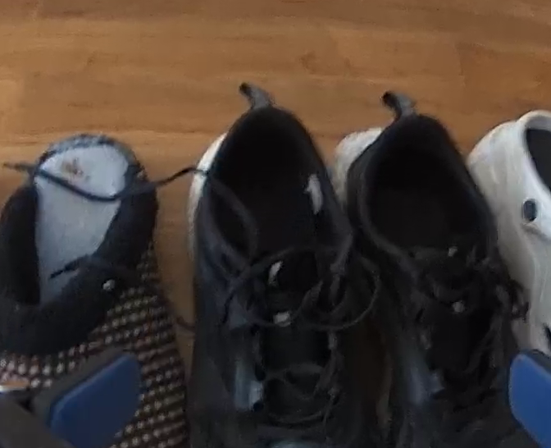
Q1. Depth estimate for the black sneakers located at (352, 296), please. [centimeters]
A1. 31 cm

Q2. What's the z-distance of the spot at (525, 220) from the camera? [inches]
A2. 14 in

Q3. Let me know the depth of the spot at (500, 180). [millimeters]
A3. 387 mm

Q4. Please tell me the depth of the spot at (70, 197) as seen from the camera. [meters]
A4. 0.37 m

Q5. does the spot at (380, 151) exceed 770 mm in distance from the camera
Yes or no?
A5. no

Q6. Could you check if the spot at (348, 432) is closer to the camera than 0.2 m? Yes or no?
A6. no

